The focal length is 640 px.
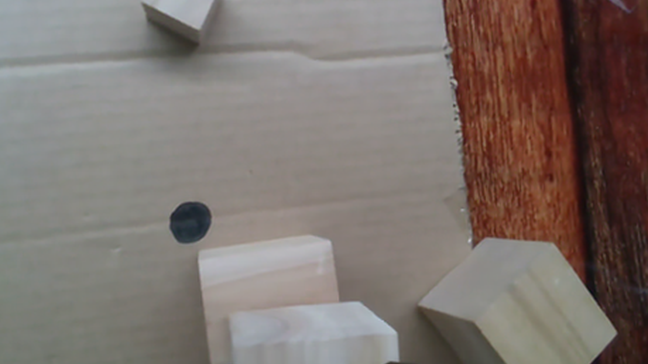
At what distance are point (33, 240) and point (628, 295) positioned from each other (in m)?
0.342

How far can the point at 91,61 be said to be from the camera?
0.330 m

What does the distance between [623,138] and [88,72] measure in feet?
1.022

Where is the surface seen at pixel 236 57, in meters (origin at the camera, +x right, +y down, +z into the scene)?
(-0.047, -0.067, 0.343)

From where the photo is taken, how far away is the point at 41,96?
32.6 cm

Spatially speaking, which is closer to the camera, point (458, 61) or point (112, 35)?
point (112, 35)

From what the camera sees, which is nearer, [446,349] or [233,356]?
[233,356]

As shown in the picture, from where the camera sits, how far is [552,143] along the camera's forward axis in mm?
383

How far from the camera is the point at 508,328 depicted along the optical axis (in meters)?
0.305

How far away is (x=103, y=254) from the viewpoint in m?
0.328

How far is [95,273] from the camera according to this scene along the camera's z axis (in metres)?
0.327

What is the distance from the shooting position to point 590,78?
0.390 m

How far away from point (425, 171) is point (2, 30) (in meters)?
0.234

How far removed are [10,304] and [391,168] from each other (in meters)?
0.211

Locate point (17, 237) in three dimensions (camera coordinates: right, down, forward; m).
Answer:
(-0.155, 0.028, 0.322)

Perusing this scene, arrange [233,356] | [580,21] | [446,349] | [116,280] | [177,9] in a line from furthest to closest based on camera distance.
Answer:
1. [580,21]
2. [446,349]
3. [116,280]
4. [177,9]
5. [233,356]

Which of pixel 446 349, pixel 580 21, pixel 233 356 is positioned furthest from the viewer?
pixel 580 21

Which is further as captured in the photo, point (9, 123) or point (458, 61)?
point (458, 61)

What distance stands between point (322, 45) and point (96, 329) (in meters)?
0.192

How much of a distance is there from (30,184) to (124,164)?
47 mm

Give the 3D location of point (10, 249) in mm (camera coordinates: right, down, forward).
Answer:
(-158, 34, 321)

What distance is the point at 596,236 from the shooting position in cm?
38.8

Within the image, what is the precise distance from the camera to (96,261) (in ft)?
1.074
